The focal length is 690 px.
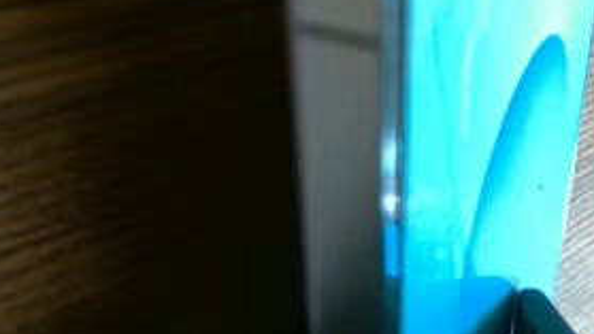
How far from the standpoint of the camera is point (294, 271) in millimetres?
90

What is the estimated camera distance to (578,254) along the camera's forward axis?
141mm

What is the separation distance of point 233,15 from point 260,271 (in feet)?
0.11

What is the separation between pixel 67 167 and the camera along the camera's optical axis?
6.7 cm

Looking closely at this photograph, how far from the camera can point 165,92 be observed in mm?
69

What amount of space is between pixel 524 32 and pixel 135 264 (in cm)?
4.9

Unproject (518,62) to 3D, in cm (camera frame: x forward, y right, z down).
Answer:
(7.6, 2.6, -1.2)

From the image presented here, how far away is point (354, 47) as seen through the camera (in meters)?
0.05

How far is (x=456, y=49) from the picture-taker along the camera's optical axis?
0.199ft

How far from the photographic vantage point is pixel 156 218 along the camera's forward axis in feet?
0.24

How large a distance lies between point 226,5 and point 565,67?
0.174ft

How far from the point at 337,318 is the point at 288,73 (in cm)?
2.7

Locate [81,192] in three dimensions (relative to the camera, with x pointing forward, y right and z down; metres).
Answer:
(0.069, -0.019, 0.002)

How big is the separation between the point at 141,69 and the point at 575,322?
0.13m

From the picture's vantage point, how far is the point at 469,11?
2.42 inches

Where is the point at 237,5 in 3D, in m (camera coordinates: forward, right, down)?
(0.069, -0.006, -0.016)

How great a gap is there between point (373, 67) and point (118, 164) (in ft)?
0.09

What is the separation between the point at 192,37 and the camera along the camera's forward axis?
0.07m
